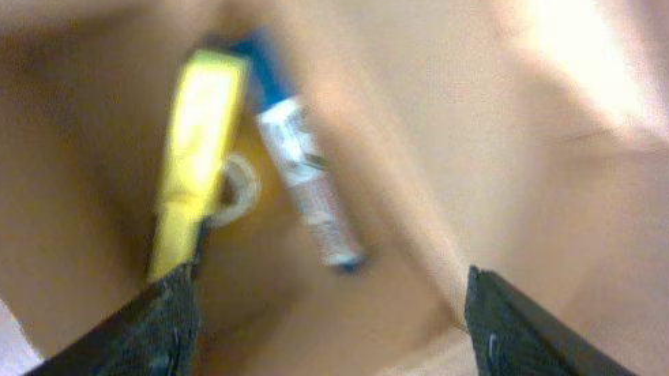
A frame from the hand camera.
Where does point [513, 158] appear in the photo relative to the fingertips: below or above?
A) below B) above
B
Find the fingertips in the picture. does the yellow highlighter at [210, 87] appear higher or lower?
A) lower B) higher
B
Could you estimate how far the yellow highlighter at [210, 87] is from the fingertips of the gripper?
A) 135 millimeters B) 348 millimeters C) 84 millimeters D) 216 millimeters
A
